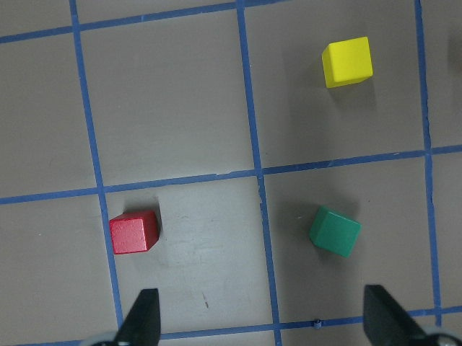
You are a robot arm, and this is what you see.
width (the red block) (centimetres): 6.5
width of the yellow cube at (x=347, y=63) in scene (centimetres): 6.0
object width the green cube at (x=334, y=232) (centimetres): 6.0
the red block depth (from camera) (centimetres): 45.7
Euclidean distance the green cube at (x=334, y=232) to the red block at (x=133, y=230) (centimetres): 27.2
